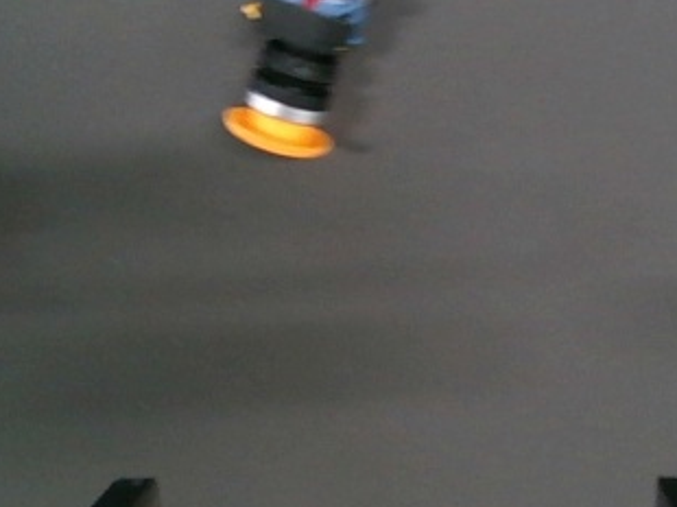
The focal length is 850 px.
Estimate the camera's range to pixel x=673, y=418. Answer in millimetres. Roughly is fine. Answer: approximately 357 millimetres
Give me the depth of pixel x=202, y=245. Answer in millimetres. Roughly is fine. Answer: approximately 367 millimetres
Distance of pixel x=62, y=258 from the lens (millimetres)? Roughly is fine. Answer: approximately 383 millimetres
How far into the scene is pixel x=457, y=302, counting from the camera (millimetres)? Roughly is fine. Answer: approximately 354 millimetres
